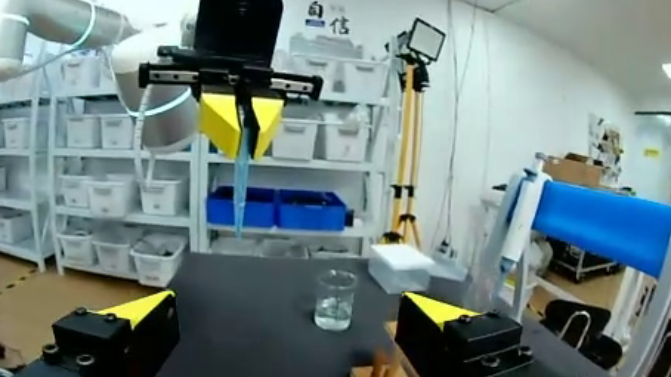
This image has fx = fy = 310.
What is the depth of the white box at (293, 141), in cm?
184.4
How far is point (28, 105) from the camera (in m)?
2.09
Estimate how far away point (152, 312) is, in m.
0.09
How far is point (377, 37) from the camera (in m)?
2.31
